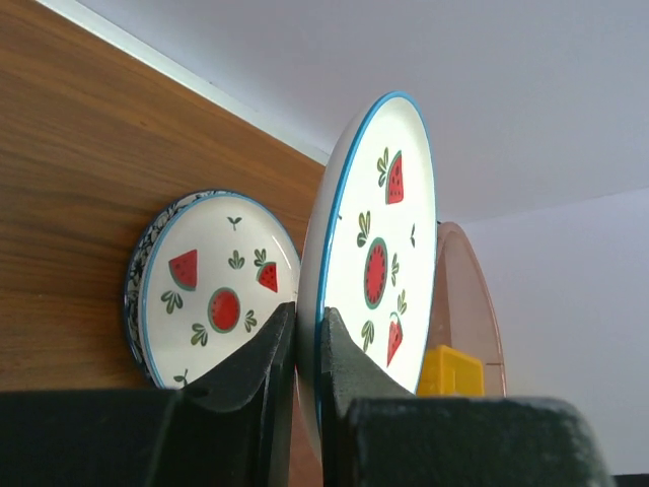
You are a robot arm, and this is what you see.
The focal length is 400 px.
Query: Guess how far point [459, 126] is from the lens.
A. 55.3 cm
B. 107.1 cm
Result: A
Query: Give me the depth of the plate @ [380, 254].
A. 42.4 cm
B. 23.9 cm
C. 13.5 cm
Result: B
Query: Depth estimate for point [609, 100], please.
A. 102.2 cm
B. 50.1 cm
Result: B
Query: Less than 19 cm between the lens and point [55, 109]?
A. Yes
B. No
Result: B
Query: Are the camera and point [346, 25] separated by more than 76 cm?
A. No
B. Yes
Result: A
